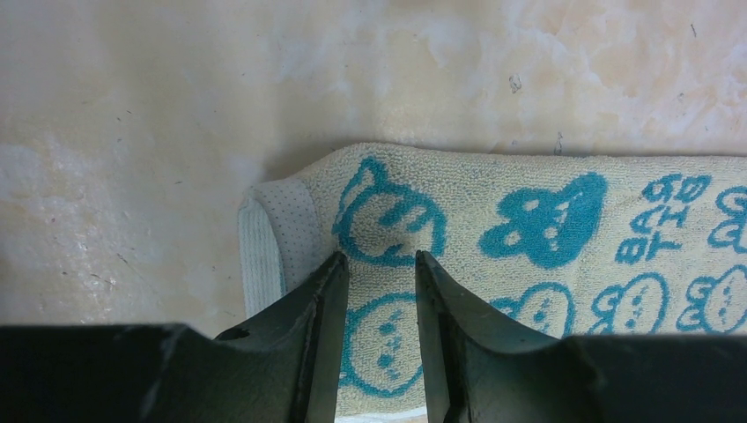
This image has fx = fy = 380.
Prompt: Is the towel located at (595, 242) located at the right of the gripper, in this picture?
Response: Yes

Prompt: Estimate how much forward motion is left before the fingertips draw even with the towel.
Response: 2.8 cm

